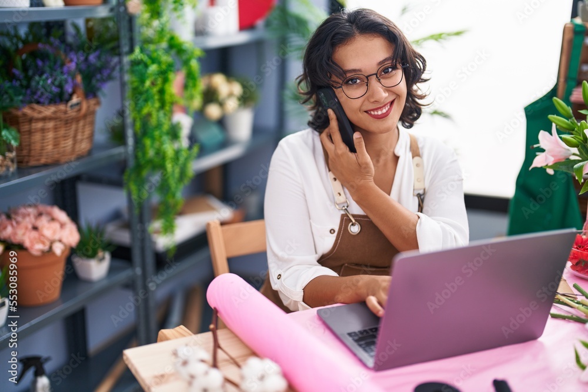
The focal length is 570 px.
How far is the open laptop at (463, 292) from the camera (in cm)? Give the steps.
Endpoints: (316, 311), (566, 264)
Actual size ≈ 37.3 cm
Apparent size = sqrt((566 - 316)^2 + (311 - 264)^2) = 254 px
Depth = focal length * actual size / apparent size = 570 * 37.3 / 254 = 83.7 cm
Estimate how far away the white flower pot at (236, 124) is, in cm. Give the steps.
Endpoints: (240, 107), (240, 142)
Actual size ≈ 16.8 cm
Apparent size = 142 - 107 = 35 px
Depth = focal length * actual size / apparent size = 570 * 16.8 / 35 = 273.6 cm
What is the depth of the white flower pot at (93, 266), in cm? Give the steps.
Endpoints: (71, 259), (110, 259)
Actual size ≈ 13.7 cm
Apparent size = 110 - 71 = 39 px
Depth = focal length * actual size / apparent size = 570 * 13.7 / 39 = 200.2 cm
